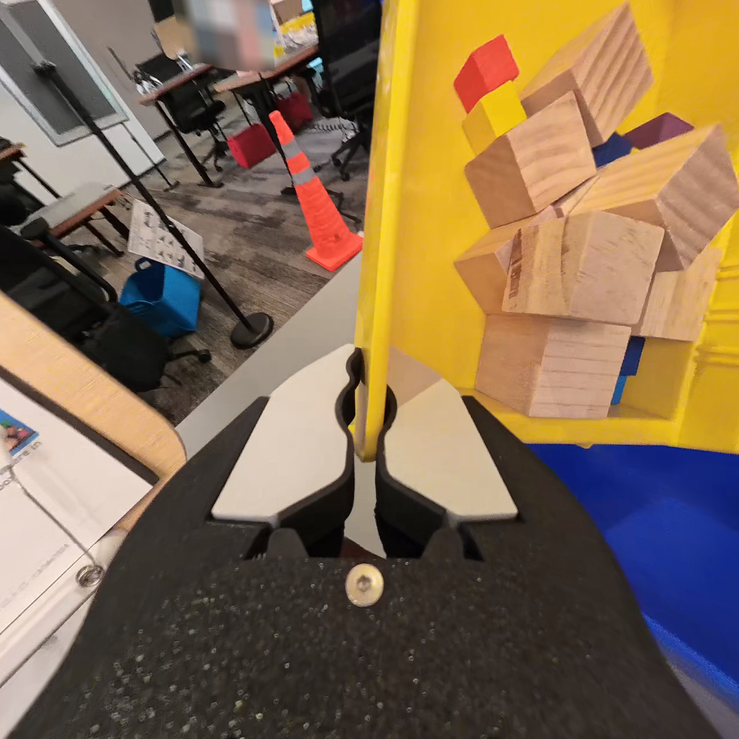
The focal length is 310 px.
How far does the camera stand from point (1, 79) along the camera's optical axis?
0.87 meters

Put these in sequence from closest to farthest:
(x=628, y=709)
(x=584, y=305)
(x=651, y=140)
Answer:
(x=628, y=709)
(x=584, y=305)
(x=651, y=140)

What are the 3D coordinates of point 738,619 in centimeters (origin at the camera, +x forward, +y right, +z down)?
(17.5, 20.8, 14.1)

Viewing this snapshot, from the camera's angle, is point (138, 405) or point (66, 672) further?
point (138, 405)

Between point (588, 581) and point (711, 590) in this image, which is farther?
point (711, 590)

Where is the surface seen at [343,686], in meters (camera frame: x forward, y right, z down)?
(0.040, -0.003, 0.040)

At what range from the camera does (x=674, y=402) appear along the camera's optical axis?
178 mm

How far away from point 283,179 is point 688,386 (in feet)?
11.40

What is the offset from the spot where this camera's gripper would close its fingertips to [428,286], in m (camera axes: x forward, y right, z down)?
(0.026, 0.034, -0.036)

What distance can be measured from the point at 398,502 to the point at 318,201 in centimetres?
178.2

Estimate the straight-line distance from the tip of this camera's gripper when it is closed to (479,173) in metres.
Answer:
0.11

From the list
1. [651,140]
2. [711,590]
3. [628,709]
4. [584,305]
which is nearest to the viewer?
[628,709]

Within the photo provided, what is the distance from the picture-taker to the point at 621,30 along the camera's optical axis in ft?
0.44

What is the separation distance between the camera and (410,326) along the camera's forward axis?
0.559 feet

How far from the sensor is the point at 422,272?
16.7cm

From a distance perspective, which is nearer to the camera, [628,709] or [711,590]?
[628,709]

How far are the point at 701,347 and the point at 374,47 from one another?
9.078 feet

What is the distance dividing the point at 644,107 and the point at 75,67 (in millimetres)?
1520

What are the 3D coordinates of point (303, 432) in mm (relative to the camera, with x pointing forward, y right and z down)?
(82, -18, 17)

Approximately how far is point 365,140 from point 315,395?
9.730 ft

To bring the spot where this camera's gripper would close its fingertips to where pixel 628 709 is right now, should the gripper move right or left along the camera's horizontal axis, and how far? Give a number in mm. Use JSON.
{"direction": "right", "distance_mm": 33}

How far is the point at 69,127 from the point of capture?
979 mm

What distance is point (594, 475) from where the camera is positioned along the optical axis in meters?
0.24

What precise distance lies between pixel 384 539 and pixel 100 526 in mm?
188

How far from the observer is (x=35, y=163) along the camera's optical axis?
398.6 centimetres

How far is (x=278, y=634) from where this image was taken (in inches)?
1.72

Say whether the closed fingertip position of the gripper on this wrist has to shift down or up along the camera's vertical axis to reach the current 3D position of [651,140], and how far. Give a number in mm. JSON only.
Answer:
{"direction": "up", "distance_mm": 106}
